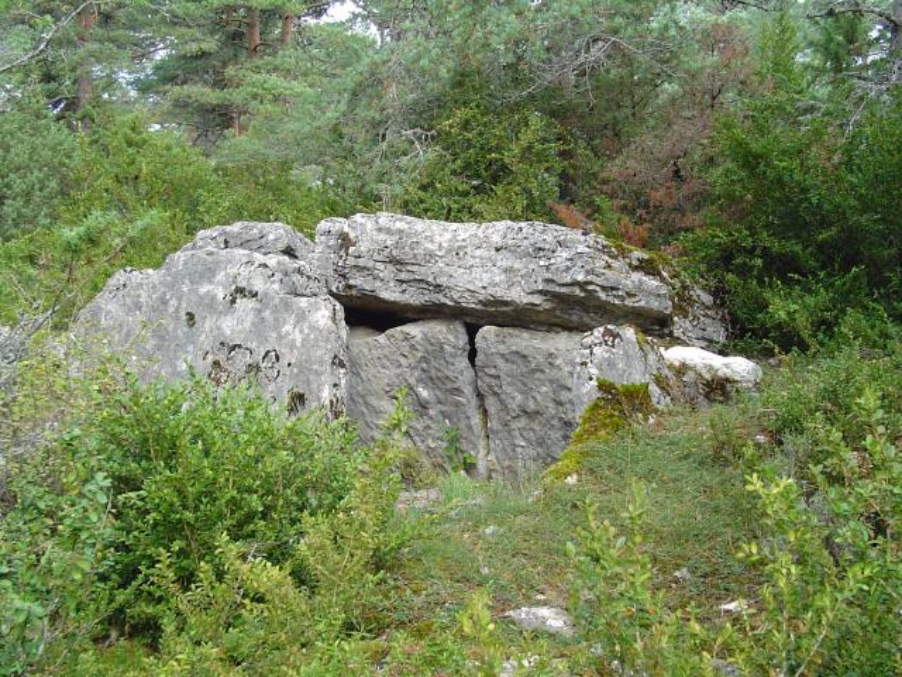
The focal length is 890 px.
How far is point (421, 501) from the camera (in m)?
5.955
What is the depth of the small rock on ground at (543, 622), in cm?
380.7
